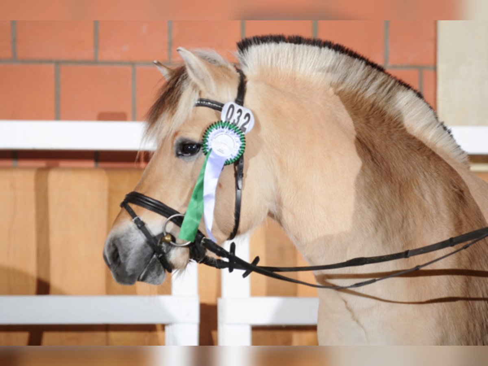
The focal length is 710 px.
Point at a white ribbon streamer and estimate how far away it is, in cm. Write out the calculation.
Pixel: (211, 188)
Edge pixels: (209, 238), (214, 152)
Size in the image = √((214 - 209)² + (238 - 152)²) = 86 px
Actual size ≈ 18.9 cm
Depth = focal length · actual size / size in the image = 710 · 18.9 / 86 = 156.0 cm
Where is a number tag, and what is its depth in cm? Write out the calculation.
Pixel: (238, 116)
Edge pixels: (223, 107), (253, 126)
Size in the image = √((253 - 223)² + (126 - 107)²) = 36 px
Actual size ≈ 7.8 cm
Depth = focal length · actual size / size in the image = 710 · 7.8 / 36 = 153.8 cm
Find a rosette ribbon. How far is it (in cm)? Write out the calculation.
Pixel: (208, 176)
Edge pixels: (188, 240), (229, 123)
Size in the image = √((229 - 188)² + (240 - 123)²) = 124 px
Actual size ≈ 27.3 cm
Depth = focal length · actual size / size in the image = 710 · 27.3 / 124 = 156.3 cm
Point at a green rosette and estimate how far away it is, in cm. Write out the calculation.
Pixel: (229, 132)
Edge pixels: (205, 129), (245, 149)
Size in the image = √((245 - 205)² + (149 - 129)²) = 45 px
Actual size ≈ 9.6 cm
Depth = focal length · actual size / size in the image = 710 · 9.6 / 45 = 151.5 cm
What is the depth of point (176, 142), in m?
1.587
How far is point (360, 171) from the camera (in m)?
1.562
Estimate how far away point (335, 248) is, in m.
1.575
